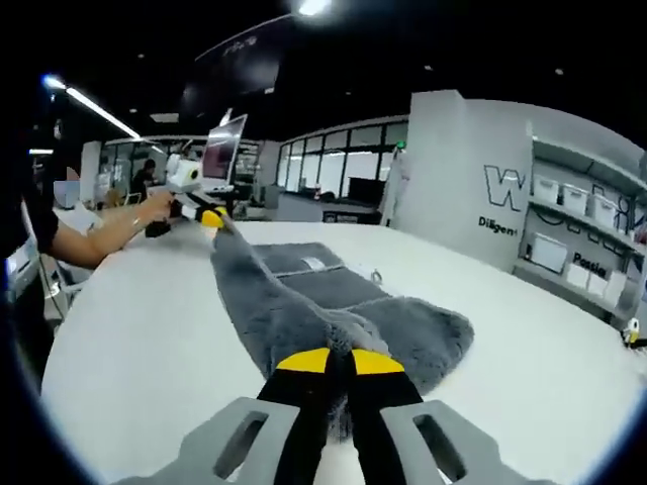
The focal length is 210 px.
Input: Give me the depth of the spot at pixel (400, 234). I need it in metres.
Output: 1.023 m
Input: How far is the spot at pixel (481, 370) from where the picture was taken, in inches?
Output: 7.2 in
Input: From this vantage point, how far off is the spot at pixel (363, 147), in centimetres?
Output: 402.1 cm
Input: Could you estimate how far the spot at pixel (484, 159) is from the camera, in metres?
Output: 1.911 m
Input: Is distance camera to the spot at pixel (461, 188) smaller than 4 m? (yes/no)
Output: Yes
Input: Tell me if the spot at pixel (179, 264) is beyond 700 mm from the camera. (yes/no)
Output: No
